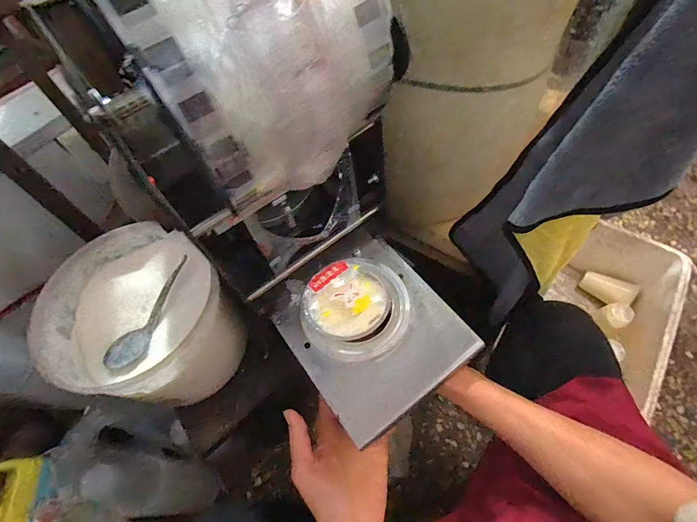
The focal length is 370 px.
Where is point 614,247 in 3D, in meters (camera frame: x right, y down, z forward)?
(0.647, -0.032, 0.894)

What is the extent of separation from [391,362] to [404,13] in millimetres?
404

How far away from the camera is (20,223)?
2.079ft

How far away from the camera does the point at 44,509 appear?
705mm

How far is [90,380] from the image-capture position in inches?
17.52

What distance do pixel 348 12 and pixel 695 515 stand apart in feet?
1.421

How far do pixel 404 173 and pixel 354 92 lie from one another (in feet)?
1.446

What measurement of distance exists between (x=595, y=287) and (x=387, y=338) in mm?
782

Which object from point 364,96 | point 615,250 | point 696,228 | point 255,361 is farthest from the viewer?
point 696,228

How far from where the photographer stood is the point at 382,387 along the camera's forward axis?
0.403 meters

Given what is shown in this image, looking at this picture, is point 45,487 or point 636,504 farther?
point 45,487

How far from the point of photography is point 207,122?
183mm

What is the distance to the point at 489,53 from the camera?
0.491 meters

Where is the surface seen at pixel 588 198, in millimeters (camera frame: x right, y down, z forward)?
(221, -57, 338)

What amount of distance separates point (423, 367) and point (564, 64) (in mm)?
475

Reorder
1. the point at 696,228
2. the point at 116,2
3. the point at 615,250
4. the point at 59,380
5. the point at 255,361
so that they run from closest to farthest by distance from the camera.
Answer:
the point at 116,2 → the point at 59,380 → the point at 255,361 → the point at 615,250 → the point at 696,228

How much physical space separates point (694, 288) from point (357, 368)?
107.7cm

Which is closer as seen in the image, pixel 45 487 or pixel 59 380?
pixel 59 380

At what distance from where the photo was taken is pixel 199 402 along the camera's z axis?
50.3 centimetres

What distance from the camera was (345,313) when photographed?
395 millimetres

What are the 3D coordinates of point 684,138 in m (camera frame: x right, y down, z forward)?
(0.262, -0.095, 0.287)

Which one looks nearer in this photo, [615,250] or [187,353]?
[187,353]

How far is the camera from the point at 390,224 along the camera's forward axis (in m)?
0.697
